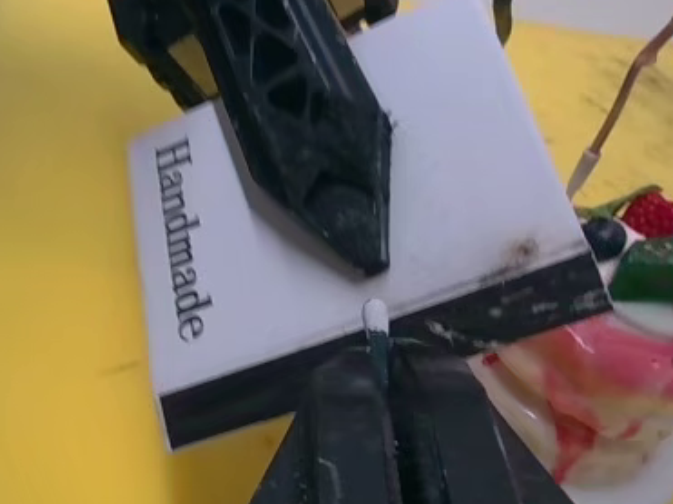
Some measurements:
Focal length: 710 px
point 456,321 to point 479,430 dist (millimeters) ... 50
depth reading for point 537,492 (millimeters) ... 69
front-most of point 479,430, point 189,243 ... point 479,430
depth of point 559,222 (millimeters) ... 121
point-to-point distance point 189,243–point 507,126 (millimeters) ... 67
point 374,200 depth (from camera) (millimeters) ... 129
point 456,321 depth (from camera) (millimeters) ... 120
